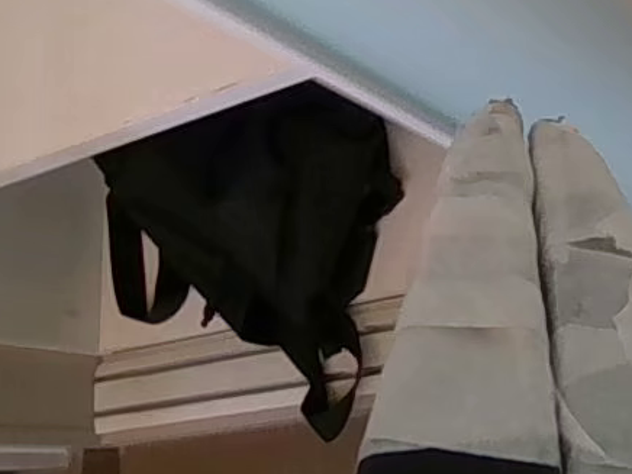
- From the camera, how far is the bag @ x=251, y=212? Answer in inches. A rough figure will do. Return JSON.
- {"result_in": 38}
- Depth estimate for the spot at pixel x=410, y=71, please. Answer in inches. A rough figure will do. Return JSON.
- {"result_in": 13}
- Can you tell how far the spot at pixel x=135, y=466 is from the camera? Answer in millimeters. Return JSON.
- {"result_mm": 1242}
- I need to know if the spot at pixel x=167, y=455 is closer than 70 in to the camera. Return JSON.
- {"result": true}
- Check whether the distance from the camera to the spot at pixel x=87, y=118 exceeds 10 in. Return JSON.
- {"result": true}
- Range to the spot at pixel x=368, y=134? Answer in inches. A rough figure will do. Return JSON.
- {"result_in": 37}
